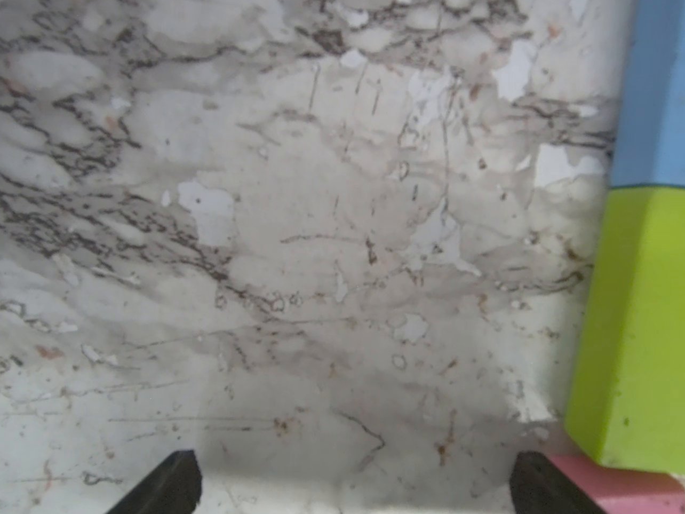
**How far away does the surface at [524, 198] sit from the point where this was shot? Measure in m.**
0.091

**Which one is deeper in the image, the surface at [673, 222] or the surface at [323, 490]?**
surface at [323, 490]

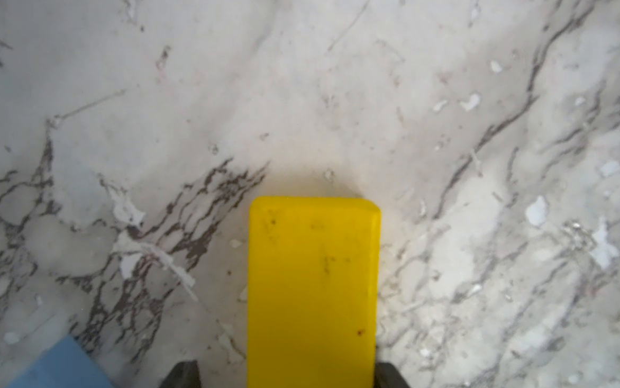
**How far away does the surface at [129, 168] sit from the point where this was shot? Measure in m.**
0.092

